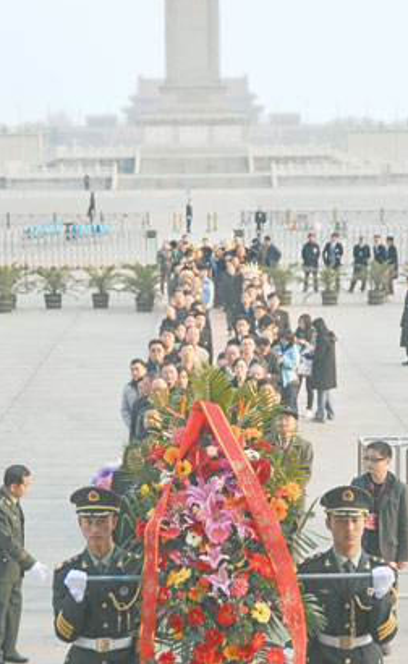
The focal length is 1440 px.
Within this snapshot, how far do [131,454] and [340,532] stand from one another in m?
1.16

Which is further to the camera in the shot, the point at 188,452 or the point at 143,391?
the point at 143,391

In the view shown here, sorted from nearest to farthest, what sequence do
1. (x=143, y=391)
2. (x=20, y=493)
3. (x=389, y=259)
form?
1. (x=20, y=493)
2. (x=143, y=391)
3. (x=389, y=259)

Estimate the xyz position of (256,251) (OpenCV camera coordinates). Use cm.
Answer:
(118, -179, 3227)

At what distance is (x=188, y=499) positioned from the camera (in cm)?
606

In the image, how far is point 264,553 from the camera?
610 centimetres

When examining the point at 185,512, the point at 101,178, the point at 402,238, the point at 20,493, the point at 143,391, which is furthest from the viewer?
the point at 101,178

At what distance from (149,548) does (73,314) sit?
24.9 metres

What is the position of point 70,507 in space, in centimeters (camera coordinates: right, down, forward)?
(-131, 172, 1410)

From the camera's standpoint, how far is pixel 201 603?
6.07 metres

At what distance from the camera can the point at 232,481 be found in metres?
6.13

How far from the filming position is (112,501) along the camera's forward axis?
6594 millimetres

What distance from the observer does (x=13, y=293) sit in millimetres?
31344

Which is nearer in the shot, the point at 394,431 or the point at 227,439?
the point at 227,439

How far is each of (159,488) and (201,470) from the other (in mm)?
341

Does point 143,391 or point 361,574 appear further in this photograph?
point 143,391

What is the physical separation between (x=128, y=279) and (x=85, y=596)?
25017 millimetres

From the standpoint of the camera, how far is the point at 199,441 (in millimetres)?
6249

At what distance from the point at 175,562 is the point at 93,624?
2.01ft

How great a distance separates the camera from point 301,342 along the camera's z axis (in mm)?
18188

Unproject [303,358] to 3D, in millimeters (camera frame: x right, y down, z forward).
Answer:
(1266, 340, 18308)

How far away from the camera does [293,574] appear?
19.9 feet

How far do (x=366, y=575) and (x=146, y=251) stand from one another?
33790mm
